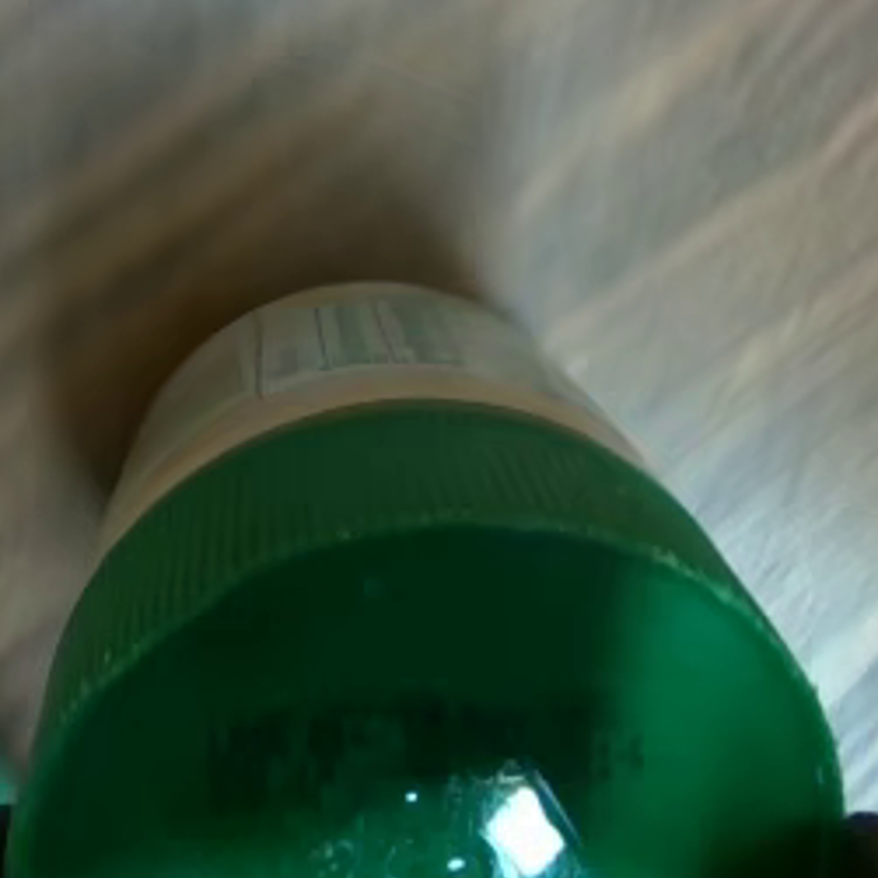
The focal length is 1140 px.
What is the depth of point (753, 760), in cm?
9.0
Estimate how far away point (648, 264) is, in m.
0.165
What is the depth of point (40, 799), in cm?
8.2
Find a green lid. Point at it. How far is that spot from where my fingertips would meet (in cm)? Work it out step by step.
Where the fingertips would meet: at (463, 873), depth ≈ 9.5 cm
Green lid: at (432, 799), depth ≈ 8.7 cm
Ahead = object depth − fingertip depth = 8.7 − 9.5 = -0.8 cm
Right of the fingertips ≈ -0.2 cm
Down from the fingertips ≈ -0.9 cm
Total distance = √(ahead² + right² + down²) = √((-0.8)² + (-0.2)² + (-0.9)²) = 1.2 cm
